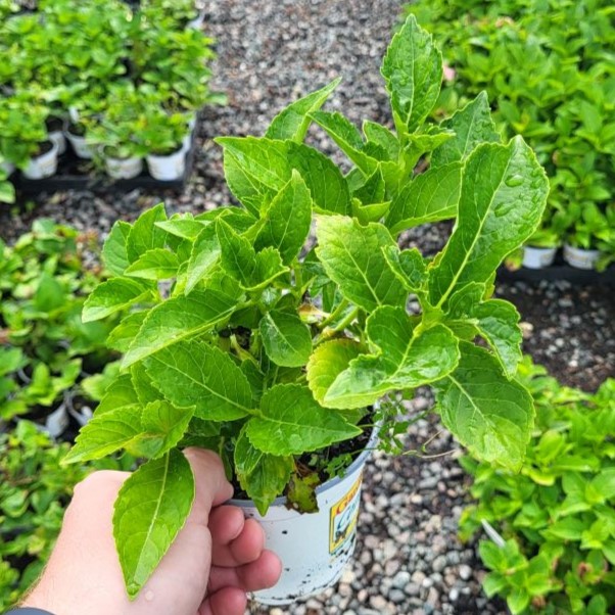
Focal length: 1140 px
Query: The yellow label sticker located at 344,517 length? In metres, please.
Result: 0.063 metres
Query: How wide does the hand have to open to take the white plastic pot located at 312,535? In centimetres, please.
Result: 9.4 centimetres
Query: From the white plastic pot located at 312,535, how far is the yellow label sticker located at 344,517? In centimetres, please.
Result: 3.1 centimetres
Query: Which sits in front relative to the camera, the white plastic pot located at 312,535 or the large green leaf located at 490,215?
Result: The large green leaf
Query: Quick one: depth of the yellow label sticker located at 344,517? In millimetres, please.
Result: 826 millimetres
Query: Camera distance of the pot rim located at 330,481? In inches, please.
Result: 29.4 inches
